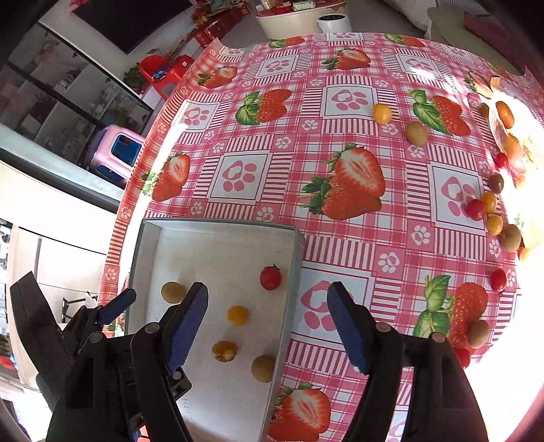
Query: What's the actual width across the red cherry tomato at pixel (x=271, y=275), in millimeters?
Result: 20 millimeters wide.
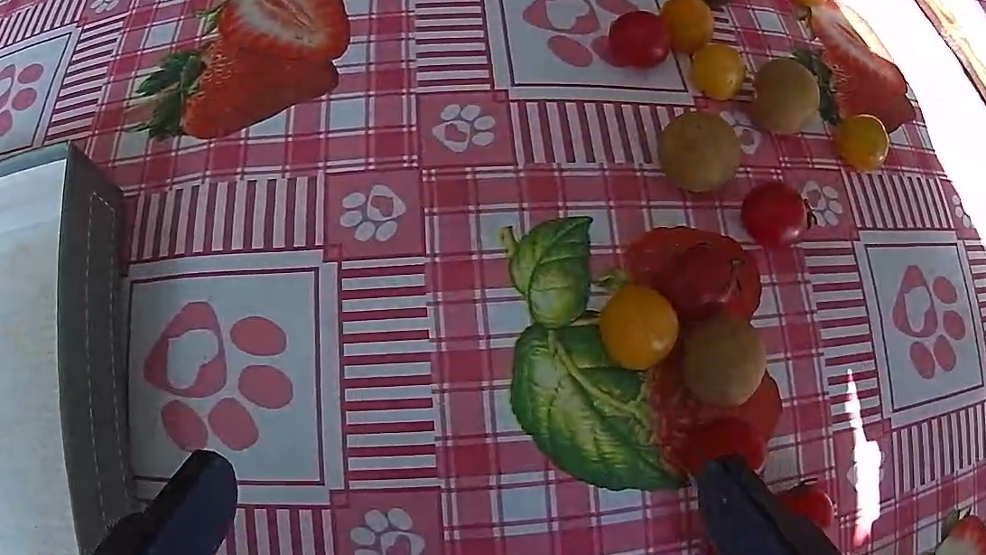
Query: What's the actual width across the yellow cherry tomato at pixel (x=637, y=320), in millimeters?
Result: 21 millimeters wide.
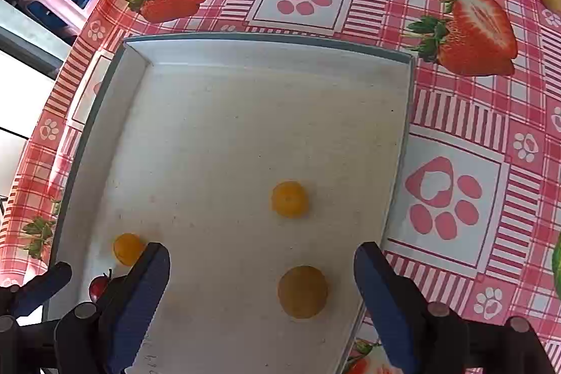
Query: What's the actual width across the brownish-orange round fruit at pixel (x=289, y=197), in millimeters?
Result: 19 millimeters wide.
